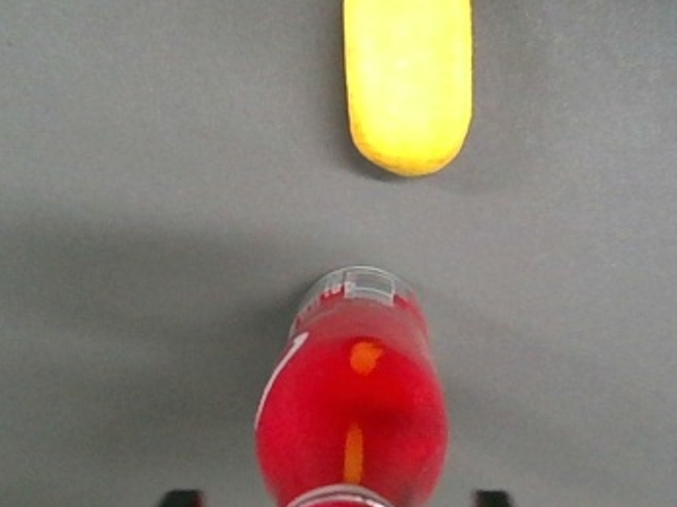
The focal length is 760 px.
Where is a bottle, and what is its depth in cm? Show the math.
Pixel: (351, 414)
Endpoints: (263, 475), (440, 468)
Size in the image = √((440 − 263)² + (475 − 468)²) = 177 px
True size ≈ 4.1 cm
Distance = focal length × true size / size in the image = 760 × 4.1 / 177 = 17.6 cm
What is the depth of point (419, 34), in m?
0.23
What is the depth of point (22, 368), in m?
0.29
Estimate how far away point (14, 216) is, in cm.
28.3
